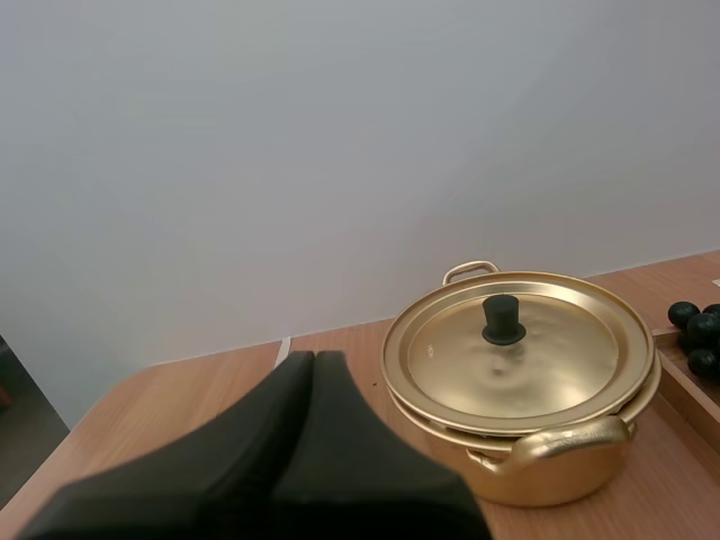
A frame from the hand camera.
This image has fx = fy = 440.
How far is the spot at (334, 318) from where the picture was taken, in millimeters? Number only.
517
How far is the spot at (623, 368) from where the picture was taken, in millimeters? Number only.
242
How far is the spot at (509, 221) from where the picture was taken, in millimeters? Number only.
468
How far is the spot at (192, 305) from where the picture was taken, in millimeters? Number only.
509
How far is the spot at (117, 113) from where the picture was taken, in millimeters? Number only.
419
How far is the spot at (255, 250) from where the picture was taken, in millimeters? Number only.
481
